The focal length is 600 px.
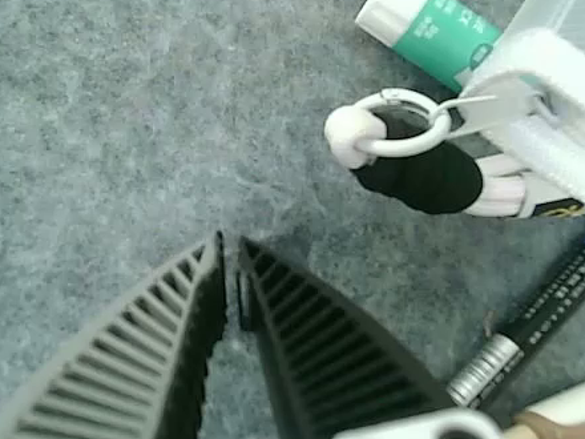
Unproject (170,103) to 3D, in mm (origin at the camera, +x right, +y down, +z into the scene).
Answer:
(-34, -33, 167)

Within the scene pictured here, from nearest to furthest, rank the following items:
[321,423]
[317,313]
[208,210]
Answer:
1. [321,423]
2. [317,313]
3. [208,210]

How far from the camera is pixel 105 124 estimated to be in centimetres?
16.3

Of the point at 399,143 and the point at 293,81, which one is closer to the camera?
the point at 399,143

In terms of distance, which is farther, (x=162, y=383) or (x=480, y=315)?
(x=480, y=315)

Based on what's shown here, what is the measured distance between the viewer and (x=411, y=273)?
0.548 feet

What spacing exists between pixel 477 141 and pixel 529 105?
4.9 centimetres

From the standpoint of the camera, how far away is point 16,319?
0.151 meters

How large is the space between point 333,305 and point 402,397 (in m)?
0.024

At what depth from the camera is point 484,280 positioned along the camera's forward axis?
169 millimetres

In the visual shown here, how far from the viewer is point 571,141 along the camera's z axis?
125 mm

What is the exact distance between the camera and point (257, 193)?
0.165m

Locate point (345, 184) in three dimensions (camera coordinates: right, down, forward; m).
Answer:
(0.015, -0.010, 0.169)

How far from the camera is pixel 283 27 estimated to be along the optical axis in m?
0.176

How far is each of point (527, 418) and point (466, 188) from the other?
2.46 inches

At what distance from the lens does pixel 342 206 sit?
0.550 feet

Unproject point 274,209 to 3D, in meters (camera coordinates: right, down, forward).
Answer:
(-0.005, -0.003, 0.165)

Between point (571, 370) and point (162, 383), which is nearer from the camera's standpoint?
point (162, 383)

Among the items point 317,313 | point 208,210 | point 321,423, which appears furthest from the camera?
point 208,210

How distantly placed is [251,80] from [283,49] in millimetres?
14

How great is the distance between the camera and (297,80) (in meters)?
0.173

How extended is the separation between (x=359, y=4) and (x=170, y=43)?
5.9 cm

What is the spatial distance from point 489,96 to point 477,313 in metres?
0.067
